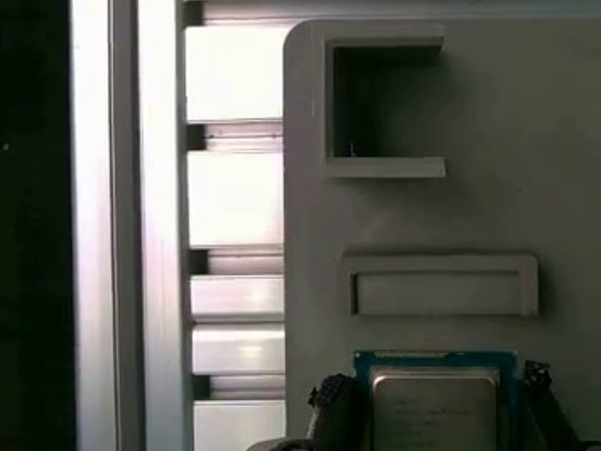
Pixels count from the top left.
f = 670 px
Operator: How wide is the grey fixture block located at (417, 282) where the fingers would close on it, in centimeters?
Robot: 1.7 cm
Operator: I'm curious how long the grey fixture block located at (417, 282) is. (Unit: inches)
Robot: 2.2 in
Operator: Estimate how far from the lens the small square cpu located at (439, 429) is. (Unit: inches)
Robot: 5.9 in
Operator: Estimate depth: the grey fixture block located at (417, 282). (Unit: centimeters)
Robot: 19.7 cm
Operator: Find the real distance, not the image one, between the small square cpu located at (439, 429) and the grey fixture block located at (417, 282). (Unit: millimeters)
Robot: 52 mm
